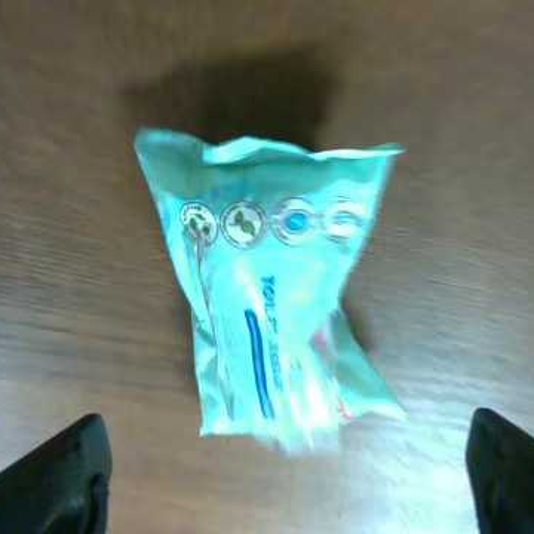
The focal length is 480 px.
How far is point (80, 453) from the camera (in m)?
0.082
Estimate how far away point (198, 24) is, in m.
0.157
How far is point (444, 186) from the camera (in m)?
0.180
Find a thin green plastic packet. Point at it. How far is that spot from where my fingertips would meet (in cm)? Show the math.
Where the fingertips would meet: pixel (286, 438), depth ≈ 9.5 cm
Thin green plastic packet: pixel (266, 205), depth ≈ 14.3 cm
Ahead = object depth - fingertip depth = 14.3 - 9.5 = 4.8 cm
Right of the fingertips ≈ -0.7 cm
Down from the fingertips ≈ -5.2 cm
Straight-line distance = sqrt(ahead^2 + right^2 + down^2) = sqrt(4.8^2 + (-0.7)^2 + (-5.2)^2) = 7.1 cm
